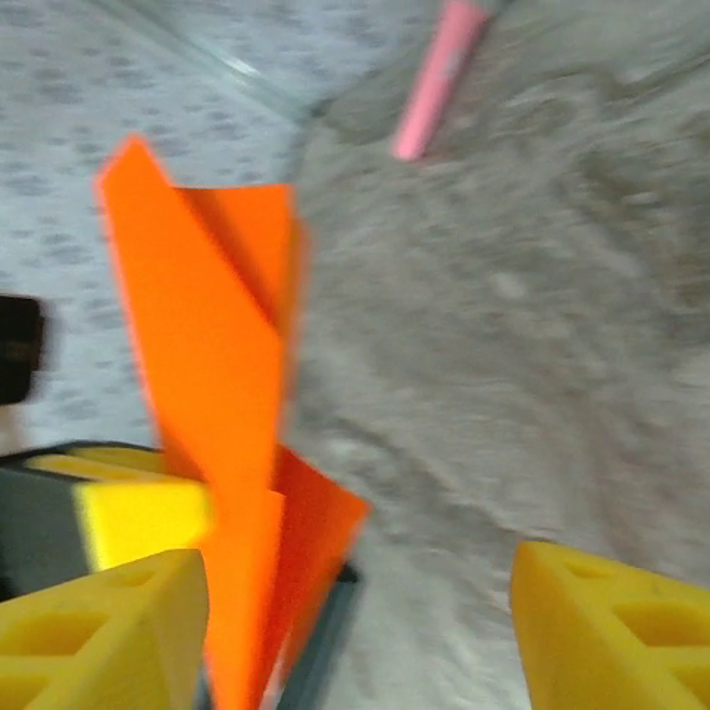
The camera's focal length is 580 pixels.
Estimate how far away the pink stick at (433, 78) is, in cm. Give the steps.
True span ≈ 3.3 cm
Endpoints: (419, 72), (455, 87)
Apparent span = √((455 - 419)² + (87 - 72)²) = 39 px
Depth = focal length × true span / apparent span = 580 × 3.3 / 39 = 49.1 cm
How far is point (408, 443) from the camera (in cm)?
41.8
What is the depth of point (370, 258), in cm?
54.0
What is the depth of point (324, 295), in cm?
59.6
